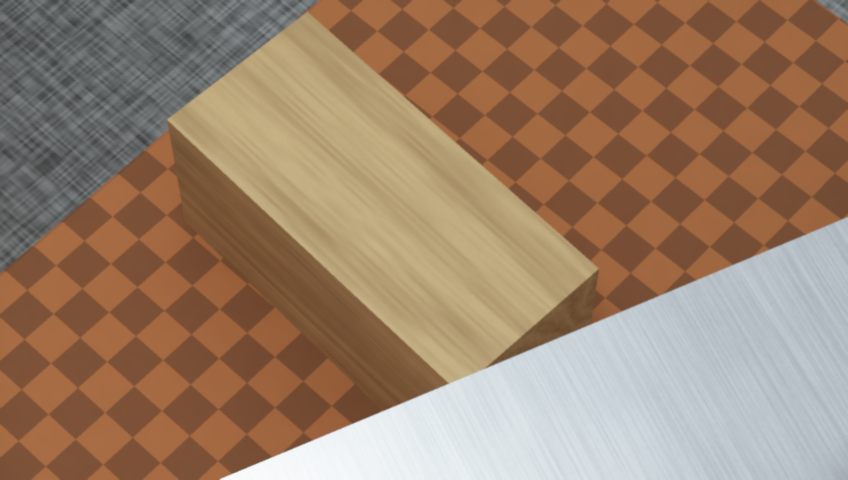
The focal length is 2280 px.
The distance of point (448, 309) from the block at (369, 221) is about 0.038m.
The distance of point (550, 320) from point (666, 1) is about 0.171m.
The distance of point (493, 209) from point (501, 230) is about 0.008m.
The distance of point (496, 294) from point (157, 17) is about 1.315m.
